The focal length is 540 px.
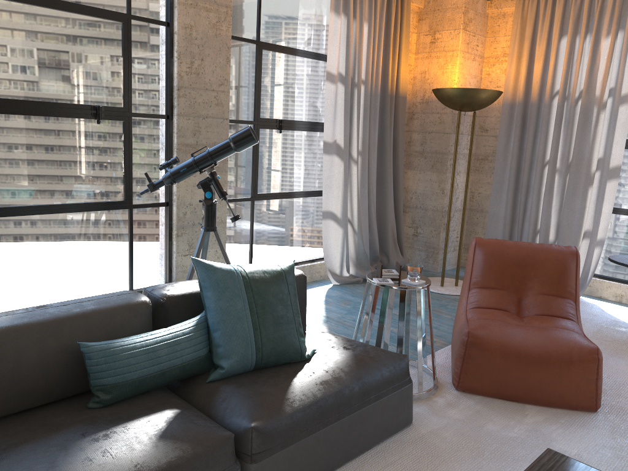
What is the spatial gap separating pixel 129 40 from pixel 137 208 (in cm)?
112

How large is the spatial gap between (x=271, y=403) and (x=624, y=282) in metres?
4.24

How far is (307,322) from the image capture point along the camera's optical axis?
4.02 meters

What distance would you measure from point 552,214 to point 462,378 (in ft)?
8.89

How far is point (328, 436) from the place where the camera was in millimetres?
2194

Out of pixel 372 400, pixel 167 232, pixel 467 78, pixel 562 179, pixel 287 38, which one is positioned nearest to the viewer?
pixel 372 400

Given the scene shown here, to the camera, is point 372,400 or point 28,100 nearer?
point 372,400

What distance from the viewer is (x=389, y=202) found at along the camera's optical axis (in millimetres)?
5271

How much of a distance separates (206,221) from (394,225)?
2494mm

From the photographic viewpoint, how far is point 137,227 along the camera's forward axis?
151 inches

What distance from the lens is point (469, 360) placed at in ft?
9.81

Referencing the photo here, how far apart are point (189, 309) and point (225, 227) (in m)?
2.01

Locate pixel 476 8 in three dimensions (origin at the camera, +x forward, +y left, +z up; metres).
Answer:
(5.44, -1.63, 2.27)

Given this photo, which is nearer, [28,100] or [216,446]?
[216,446]

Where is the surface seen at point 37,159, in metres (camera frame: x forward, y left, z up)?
(3.29, 1.68, 0.46)

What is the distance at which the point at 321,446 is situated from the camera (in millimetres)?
2170

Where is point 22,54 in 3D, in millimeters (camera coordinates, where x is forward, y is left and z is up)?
(3139, 1680, 1046)

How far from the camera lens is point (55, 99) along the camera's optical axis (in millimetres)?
3307

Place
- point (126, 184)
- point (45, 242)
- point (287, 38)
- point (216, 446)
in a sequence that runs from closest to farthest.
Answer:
1. point (216, 446)
2. point (45, 242)
3. point (126, 184)
4. point (287, 38)

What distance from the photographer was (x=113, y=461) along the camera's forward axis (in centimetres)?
164

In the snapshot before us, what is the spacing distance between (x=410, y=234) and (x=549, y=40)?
7.60 ft

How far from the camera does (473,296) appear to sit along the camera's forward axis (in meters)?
3.48

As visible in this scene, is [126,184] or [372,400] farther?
[126,184]
